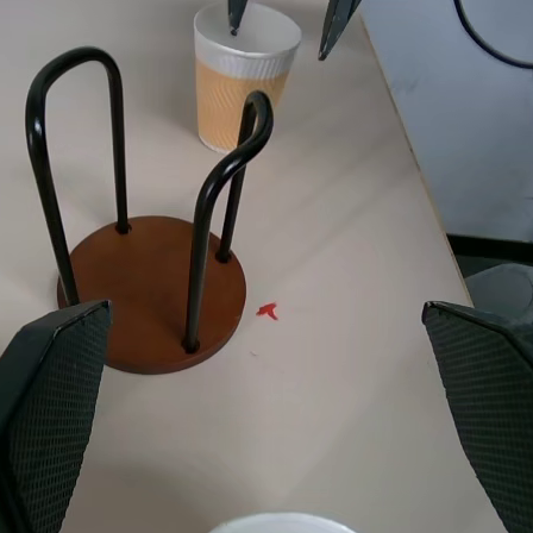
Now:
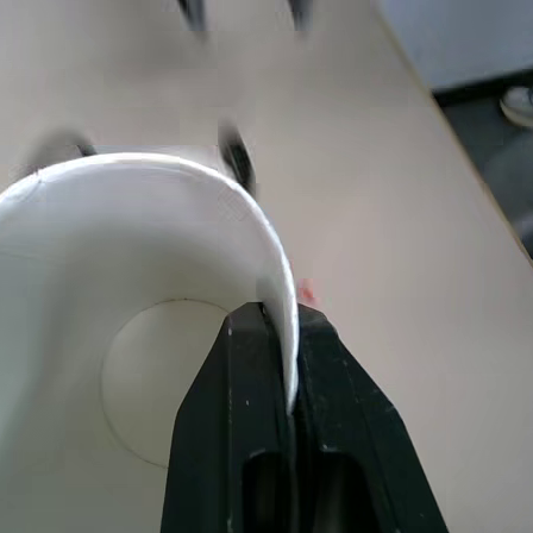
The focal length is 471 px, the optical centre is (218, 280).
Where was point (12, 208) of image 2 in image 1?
moved
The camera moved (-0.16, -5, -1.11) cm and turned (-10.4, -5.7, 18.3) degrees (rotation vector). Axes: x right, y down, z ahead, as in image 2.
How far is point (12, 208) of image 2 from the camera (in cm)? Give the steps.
In image 1: it moved, so can't triangulate
Estimated depth ≈ 7.6 cm
